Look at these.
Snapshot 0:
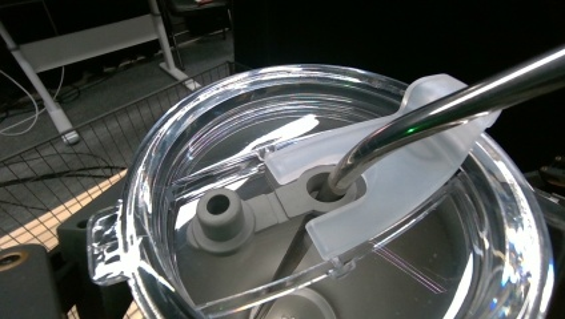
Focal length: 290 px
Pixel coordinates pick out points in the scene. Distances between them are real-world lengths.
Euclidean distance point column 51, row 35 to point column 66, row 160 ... 0.8 metres
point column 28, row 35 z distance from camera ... 1.6 metres
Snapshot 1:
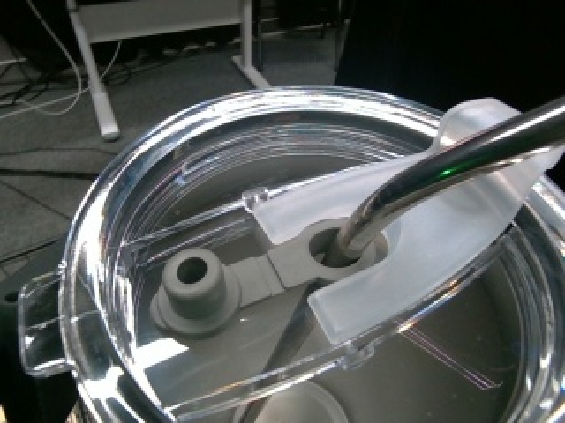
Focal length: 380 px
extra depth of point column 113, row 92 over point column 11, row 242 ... 0.6 metres
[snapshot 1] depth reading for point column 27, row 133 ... 1.5 metres
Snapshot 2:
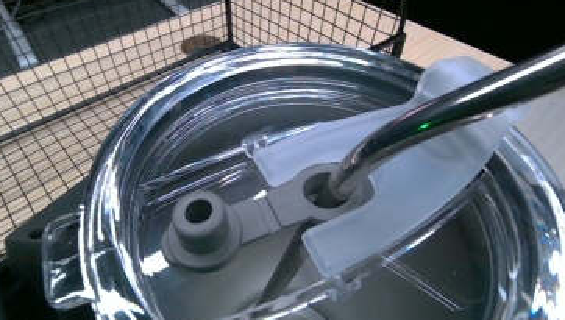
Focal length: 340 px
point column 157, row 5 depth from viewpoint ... 1.7 metres
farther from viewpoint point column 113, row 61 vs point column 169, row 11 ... Point column 169, row 11
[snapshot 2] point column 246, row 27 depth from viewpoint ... 0.4 metres
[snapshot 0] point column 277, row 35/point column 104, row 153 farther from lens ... Point column 104, row 153
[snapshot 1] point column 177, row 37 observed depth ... 2.1 metres
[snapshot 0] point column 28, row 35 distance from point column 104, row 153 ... 0.8 metres
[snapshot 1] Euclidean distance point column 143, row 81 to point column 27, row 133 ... 0.6 metres
